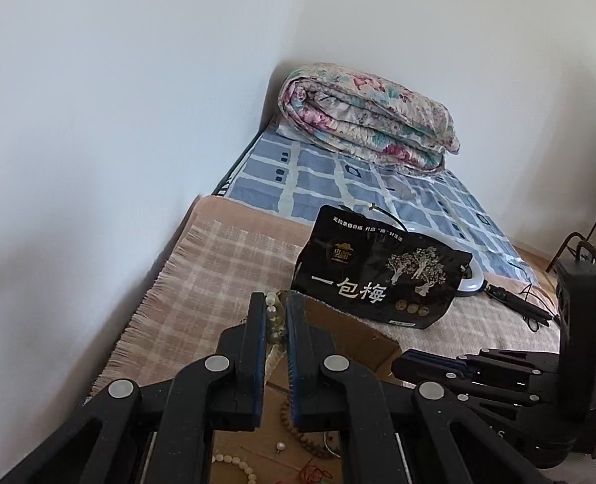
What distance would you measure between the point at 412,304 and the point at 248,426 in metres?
0.40

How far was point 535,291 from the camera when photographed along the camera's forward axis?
0.68 metres

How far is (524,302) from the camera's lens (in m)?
0.57

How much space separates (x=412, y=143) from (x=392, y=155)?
3.83 inches

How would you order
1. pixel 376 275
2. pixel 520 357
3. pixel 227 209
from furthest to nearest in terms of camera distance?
1. pixel 227 209
2. pixel 376 275
3. pixel 520 357

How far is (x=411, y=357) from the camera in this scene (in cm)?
20.3

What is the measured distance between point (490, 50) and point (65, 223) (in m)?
1.90

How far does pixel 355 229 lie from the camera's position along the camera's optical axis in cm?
38.6

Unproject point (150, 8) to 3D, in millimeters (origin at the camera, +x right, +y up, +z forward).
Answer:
(-119, 193, 181)

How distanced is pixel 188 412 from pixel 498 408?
163mm

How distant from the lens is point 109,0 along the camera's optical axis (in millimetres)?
130

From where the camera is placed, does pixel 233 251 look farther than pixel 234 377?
Yes

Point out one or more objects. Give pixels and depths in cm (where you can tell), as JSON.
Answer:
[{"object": "cream bead bracelet", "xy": [234, 481]}, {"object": "loose pearl", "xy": [281, 447], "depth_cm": 25.1}, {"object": "brown bead string", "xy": [312, 447]}, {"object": "ring light", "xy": [471, 281]}, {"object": "checked blanket", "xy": [217, 268], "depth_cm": 43.7}, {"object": "folded floral quilt", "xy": [367, 118], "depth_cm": 106.6}]

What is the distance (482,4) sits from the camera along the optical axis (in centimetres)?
105.6

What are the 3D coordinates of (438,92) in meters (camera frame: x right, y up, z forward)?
(0.759, 0.775, 1.381)

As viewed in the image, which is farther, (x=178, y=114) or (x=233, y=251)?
(x=233, y=251)

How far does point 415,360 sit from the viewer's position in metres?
0.20

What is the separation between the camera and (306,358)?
0.279 ft
